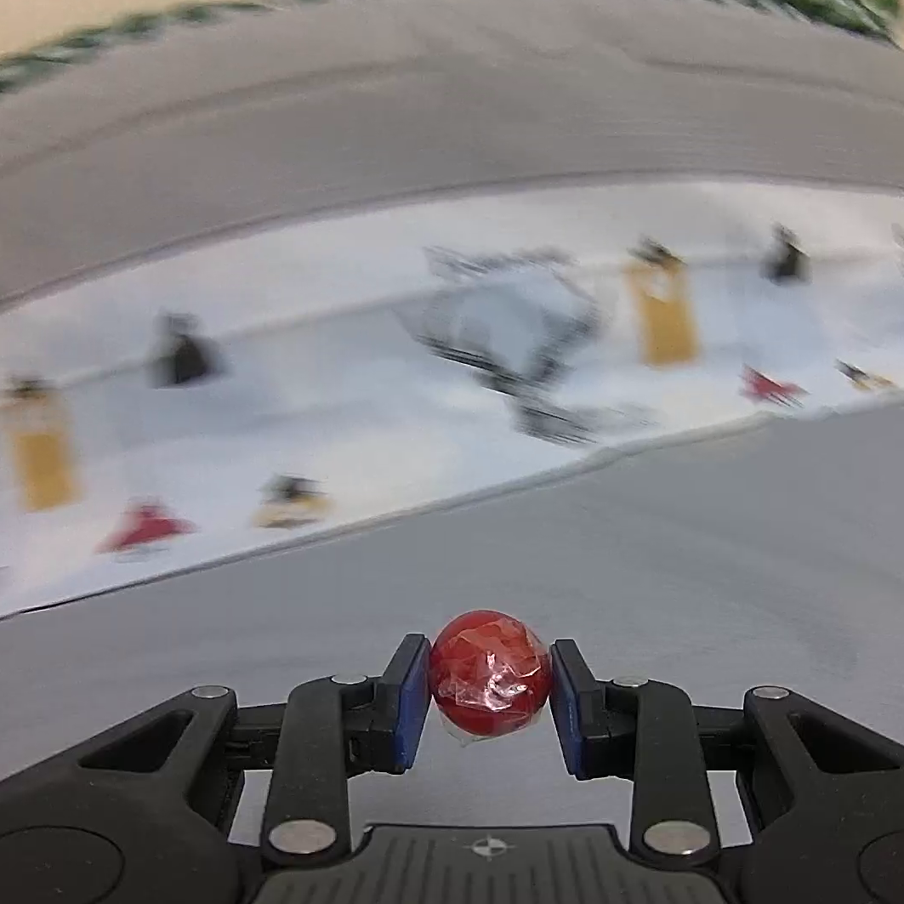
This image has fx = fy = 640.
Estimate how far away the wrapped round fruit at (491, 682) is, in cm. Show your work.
True size ≈ 2.6 cm
Opposite edges: (491, 611), (491, 737)
Size in the image = 737 - 611 = 126 px
Depth = focal length · true size / size in the image = 640 · 2.6 / 126 = 13.2 cm
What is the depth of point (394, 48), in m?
0.463
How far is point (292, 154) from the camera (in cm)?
47.1
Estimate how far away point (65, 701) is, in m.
0.332
